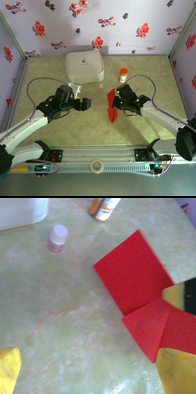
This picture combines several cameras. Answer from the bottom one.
| the paper at pixel (139, 279) lateral side vs the fingertips | right |
| the paper at pixel (139, 279) along-axis offset from the fingertips (inches) | 7 |
